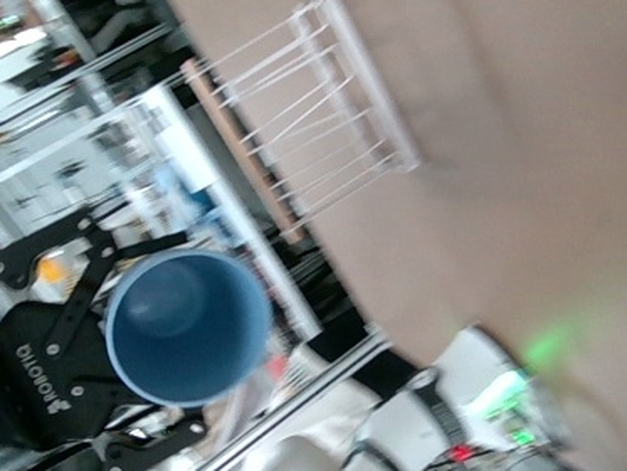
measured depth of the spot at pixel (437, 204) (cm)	85.8
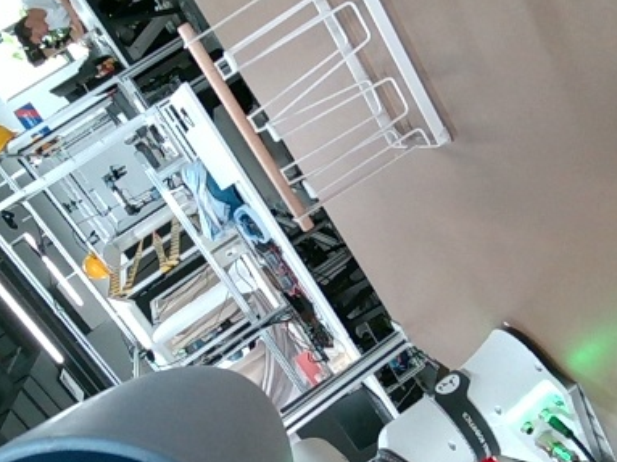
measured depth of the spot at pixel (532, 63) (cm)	49.3
